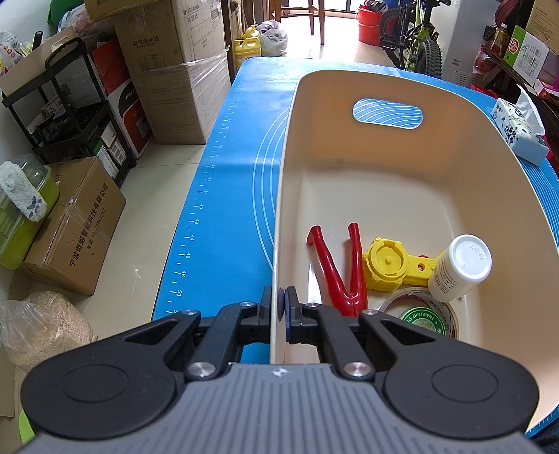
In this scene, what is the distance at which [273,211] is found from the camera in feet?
0.89

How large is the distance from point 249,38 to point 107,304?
4.578 ft

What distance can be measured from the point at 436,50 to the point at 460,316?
0.74 m

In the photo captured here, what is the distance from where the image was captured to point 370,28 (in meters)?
1.58

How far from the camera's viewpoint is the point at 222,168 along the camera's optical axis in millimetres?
306

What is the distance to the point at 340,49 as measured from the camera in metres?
1.61

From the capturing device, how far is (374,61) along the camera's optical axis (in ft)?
4.97

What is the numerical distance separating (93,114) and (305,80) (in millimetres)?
869

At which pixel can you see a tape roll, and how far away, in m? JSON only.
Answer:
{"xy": [450, 319], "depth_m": 0.186}

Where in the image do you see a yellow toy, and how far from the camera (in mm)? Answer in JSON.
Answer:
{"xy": [390, 265], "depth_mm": 215}

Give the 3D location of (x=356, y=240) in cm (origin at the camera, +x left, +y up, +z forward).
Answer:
(-6.8, -1.1, 22.7)

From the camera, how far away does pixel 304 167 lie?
0.29 metres

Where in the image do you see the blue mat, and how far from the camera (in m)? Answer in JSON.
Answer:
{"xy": [224, 181], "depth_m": 0.294}

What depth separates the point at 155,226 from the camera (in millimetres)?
808

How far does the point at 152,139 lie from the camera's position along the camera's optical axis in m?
1.06

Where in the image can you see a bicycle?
(419, 36)

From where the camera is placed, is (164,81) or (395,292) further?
(164,81)

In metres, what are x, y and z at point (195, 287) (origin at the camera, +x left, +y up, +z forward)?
(0.076, -0.055, 0.228)

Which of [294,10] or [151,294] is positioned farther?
[294,10]

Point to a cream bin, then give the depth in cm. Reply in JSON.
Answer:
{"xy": [405, 181], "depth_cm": 29.0}

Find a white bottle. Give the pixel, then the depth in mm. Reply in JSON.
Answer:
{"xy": [458, 268], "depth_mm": 157}

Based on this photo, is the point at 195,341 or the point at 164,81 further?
the point at 164,81

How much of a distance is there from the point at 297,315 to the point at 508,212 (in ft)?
0.70
